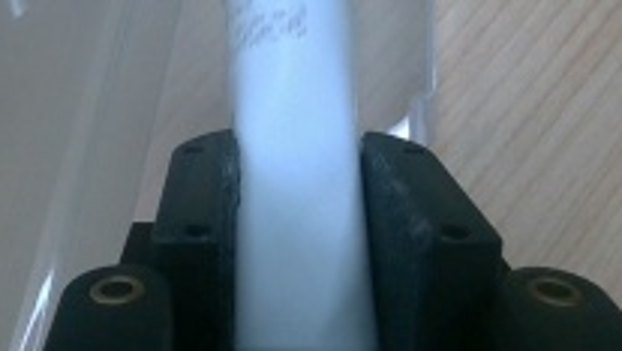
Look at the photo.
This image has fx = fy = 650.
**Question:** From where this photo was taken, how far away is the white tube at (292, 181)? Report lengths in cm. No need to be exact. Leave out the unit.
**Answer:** 10

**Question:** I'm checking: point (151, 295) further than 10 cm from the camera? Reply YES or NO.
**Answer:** NO.

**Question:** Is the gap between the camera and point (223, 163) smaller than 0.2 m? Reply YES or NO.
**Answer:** YES.

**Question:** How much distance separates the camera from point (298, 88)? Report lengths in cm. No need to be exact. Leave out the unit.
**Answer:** 10

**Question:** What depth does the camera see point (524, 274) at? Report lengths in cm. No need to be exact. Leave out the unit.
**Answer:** 8

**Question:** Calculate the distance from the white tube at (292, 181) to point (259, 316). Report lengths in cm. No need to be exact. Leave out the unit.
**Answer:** 2

